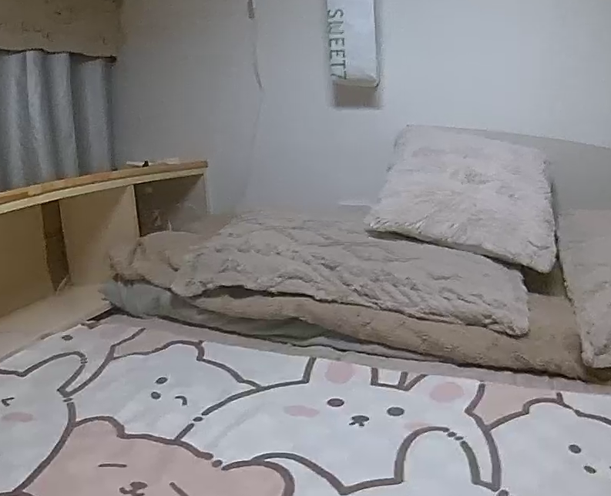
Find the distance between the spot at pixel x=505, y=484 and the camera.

44.4 centimetres.

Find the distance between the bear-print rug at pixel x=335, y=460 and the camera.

50.6 centimetres.

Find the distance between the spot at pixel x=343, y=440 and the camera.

54.9 centimetres.

